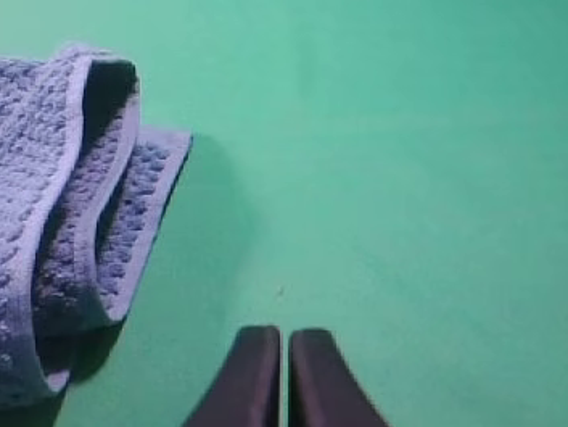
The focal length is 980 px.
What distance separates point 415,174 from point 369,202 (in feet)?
0.084

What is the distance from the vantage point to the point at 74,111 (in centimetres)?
36.2

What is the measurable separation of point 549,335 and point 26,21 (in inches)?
13.02

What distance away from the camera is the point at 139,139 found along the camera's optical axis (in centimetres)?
40.5

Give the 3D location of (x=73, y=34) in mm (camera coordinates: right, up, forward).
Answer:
(-108, 92, 499)

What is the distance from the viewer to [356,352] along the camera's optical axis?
0.314m

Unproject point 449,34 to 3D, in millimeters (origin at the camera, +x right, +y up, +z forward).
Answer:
(79, 85, 469)

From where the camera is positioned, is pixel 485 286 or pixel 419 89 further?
pixel 419 89

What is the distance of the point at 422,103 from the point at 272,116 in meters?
0.065

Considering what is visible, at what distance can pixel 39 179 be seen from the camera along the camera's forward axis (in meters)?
0.335

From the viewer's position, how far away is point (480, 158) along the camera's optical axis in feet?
1.291

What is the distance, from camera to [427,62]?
0.452m

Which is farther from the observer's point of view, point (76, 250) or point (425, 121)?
point (425, 121)

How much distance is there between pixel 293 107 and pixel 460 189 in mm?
89

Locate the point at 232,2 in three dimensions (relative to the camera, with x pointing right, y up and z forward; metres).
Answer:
(-0.027, 0.110, 0.507)

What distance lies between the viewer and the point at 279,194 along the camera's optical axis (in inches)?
15.01

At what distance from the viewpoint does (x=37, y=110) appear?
376 mm

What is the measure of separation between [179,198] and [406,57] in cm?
14.0

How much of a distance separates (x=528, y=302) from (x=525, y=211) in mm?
49

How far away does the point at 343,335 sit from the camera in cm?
32.0
